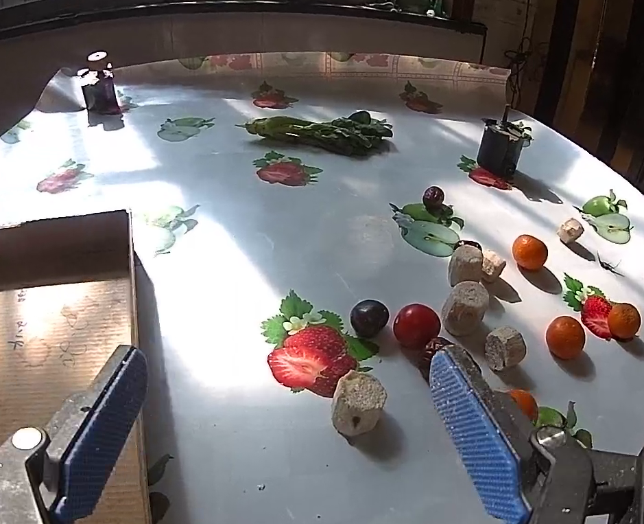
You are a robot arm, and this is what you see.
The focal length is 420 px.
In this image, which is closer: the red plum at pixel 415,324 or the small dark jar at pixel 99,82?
The red plum.

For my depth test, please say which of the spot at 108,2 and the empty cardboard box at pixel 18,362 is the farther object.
The spot at 108,2.

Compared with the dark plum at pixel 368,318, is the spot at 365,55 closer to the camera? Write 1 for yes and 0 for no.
0

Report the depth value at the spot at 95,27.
104.5 cm.

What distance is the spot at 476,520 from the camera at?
18.9 cm.

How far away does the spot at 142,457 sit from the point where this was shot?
19.4 cm.

